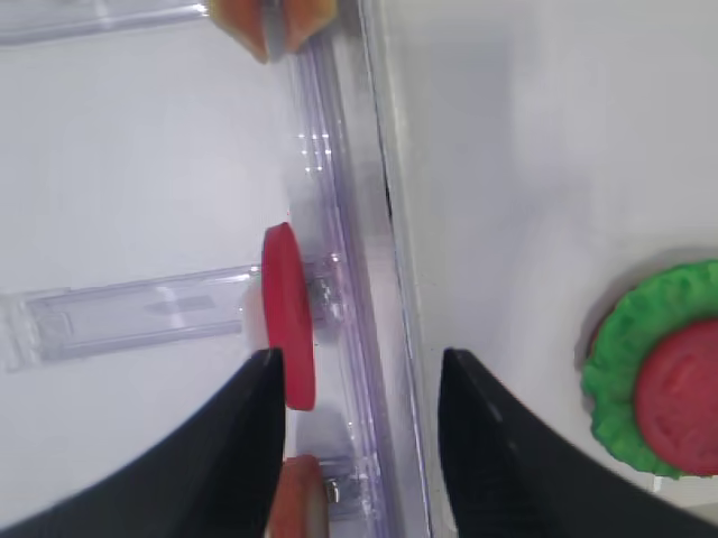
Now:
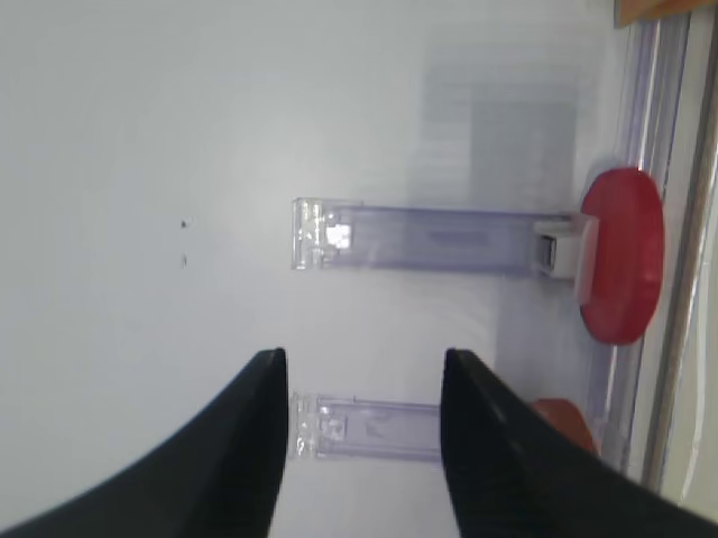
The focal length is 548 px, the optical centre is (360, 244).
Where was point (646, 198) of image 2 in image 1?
[269, 270]
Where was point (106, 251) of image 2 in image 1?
out of view
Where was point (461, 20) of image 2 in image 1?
[116, 88]
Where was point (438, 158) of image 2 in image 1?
[133, 231]
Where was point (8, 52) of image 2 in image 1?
out of view
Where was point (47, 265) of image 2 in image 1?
out of view
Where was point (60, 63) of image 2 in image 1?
out of view
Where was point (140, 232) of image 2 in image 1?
out of view
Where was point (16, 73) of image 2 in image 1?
out of view
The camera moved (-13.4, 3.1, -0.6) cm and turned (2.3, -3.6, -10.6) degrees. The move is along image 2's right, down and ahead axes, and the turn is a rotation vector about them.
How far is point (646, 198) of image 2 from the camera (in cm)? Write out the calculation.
Match in image 1: (269, 270)
Lens distortion: small
Without the rotation = (269, 270) rotated by (-2.3, 3.6, 10.6) degrees = (299, 278)
Shift in x = 299 − 646 = -347 px
Pixels from centre = 299 − 360 = -61 px
Depth = (focal length × move right − pixels from centre × move ahead) ÷ shift = (548 × (-13.4) − (-61) × (-0.6)) ÷ (-347) = (-7343.2 − 36.6) ÷ (-347) = -7379.8 ÷ (-347) = 21.3 cm
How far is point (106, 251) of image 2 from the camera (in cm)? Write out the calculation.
Match in image 1: out of view, so can't triangulate
Depth by eye ≈ 30.8 cm
